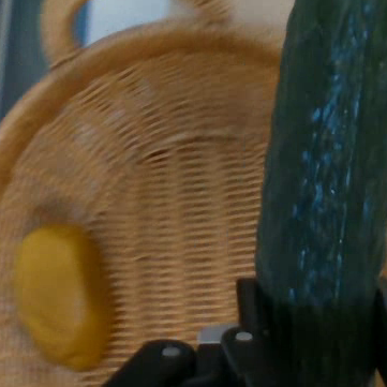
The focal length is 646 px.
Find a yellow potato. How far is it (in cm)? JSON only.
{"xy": [62, 293], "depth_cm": 37.8}
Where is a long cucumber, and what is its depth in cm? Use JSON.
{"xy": [340, 160], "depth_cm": 15.0}
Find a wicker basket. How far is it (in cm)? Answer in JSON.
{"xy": [172, 160], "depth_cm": 42.1}
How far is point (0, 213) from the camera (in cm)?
41.2
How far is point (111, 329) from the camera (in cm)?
39.7
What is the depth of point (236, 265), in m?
0.388
